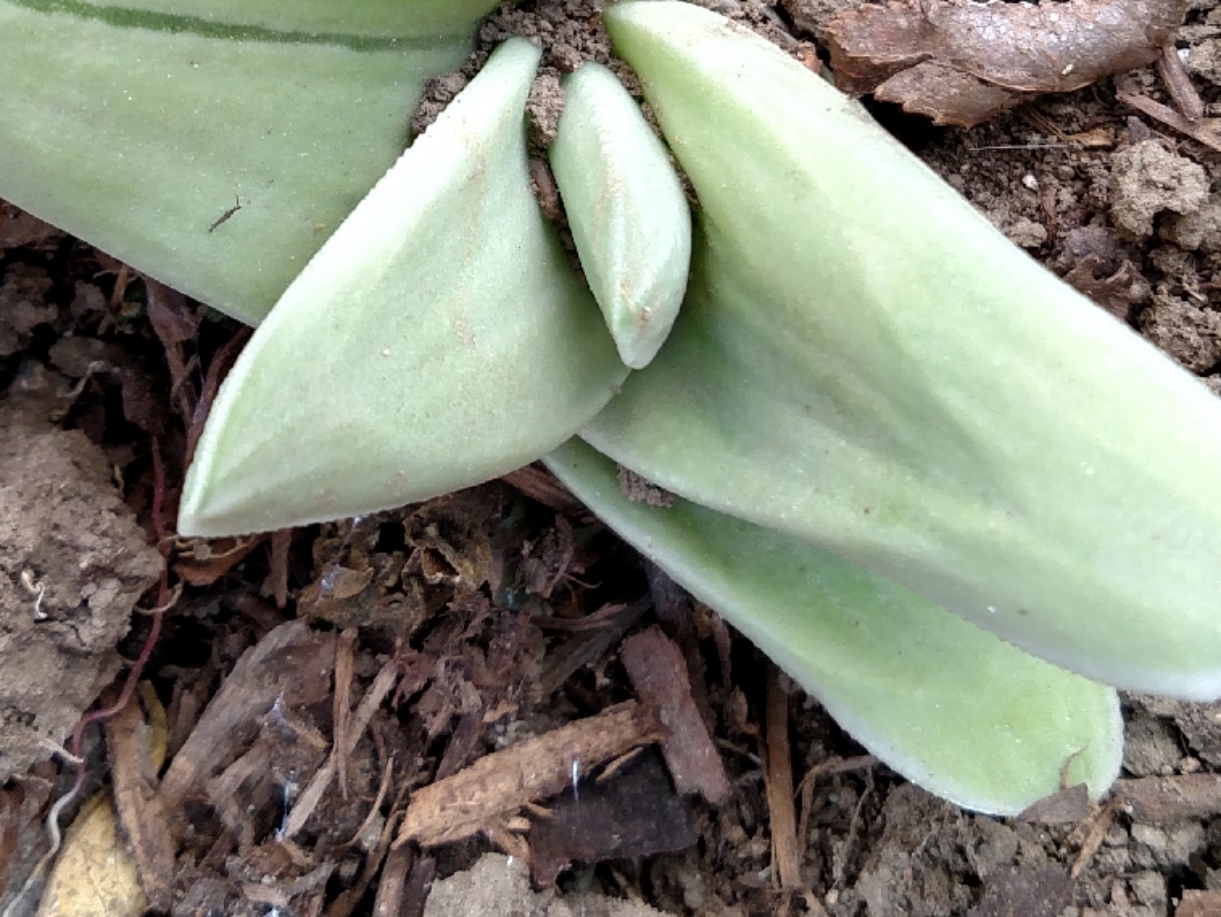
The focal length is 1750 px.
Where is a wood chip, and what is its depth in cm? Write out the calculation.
Position in the image: (996, 47)
Edge pixels: (833, 65), (1178, 26)
Size in the image = sqrt((1178 - 833)^2 + (65 - 26)^2) = 347 px
Physical size ≈ 3.9 cm
Depth = focal length * physical size / size in the image = 1750 * 3.9 / 347 = 19.7 cm
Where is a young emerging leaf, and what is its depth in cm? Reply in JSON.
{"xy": [171, 53], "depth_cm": 15.6}
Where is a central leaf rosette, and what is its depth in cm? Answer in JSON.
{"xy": [667, 323], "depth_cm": 15.6}
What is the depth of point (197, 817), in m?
0.203
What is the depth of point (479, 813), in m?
0.203
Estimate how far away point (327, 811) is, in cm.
20.3
